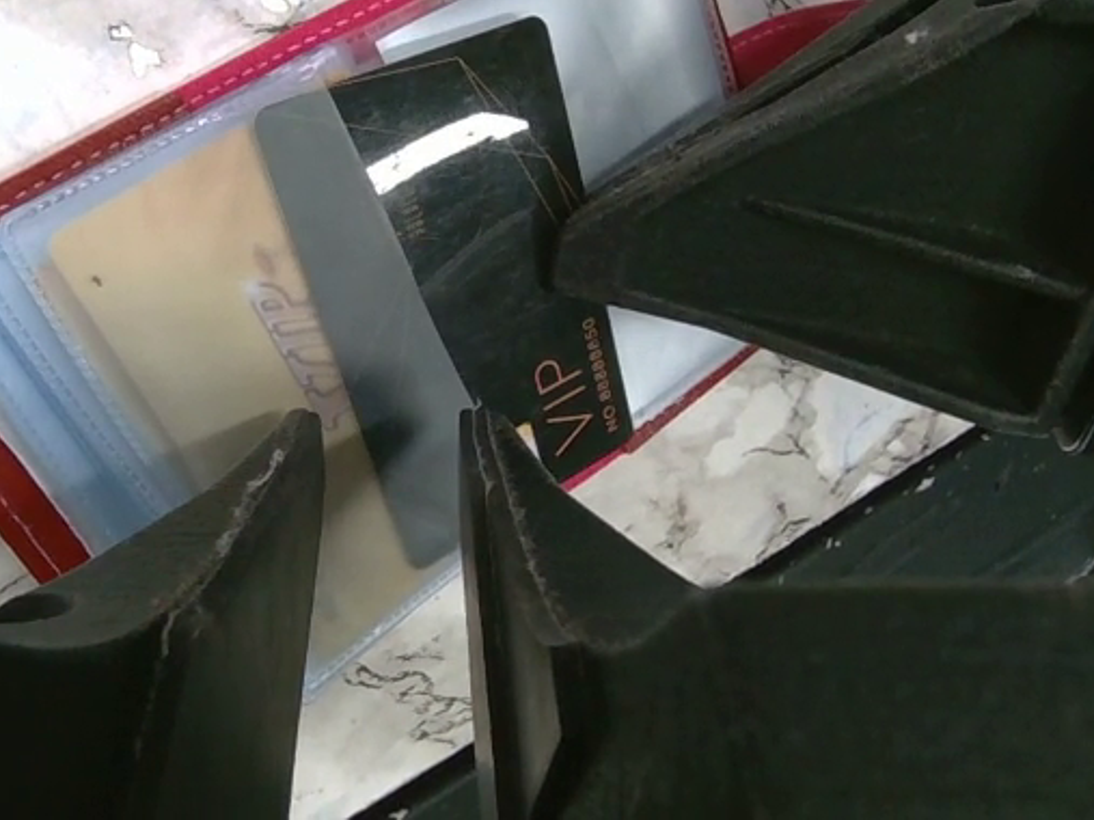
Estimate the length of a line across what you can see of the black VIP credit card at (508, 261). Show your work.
Physical span ~ 8.4 cm
Edge pixels: (433, 50), (583, 469)
Span in the image = sqrt((583 - 433)**2 + (469 - 50)**2) = 445 px
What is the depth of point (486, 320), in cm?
16.5
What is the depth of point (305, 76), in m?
0.147
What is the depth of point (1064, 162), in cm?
12.9
